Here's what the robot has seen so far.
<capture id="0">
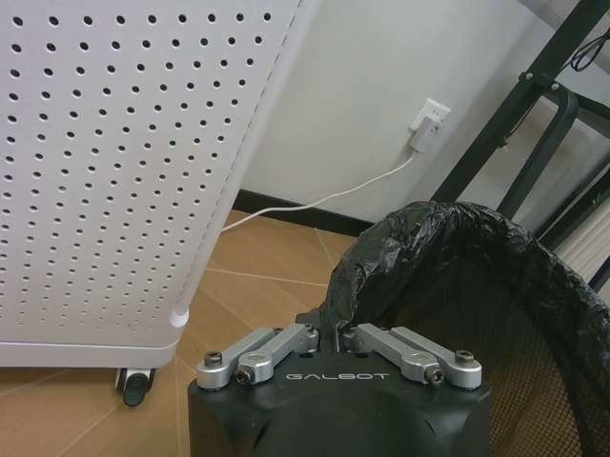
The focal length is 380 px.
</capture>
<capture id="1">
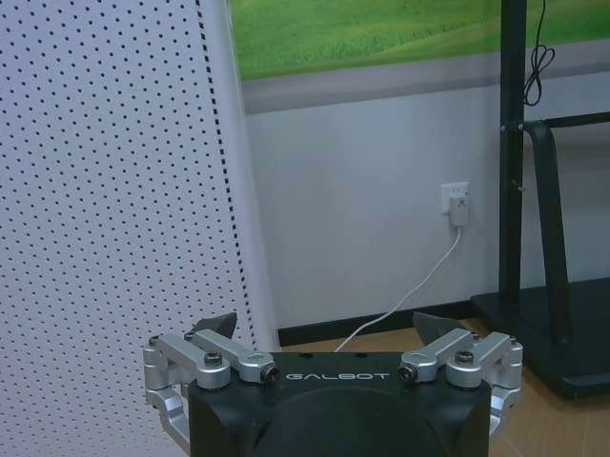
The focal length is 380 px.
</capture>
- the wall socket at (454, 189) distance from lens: 108 cm
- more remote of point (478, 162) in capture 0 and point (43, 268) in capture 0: point (478, 162) in capture 0
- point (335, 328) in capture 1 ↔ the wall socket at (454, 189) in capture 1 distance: 54 cm
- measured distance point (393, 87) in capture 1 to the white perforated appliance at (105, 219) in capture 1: 79 cm
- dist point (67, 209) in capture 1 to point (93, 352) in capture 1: 23 cm
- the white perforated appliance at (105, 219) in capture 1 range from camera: 54 cm
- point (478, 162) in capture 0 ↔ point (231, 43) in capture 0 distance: 80 cm
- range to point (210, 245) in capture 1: 56 cm
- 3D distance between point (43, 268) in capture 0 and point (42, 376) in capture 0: 21 cm
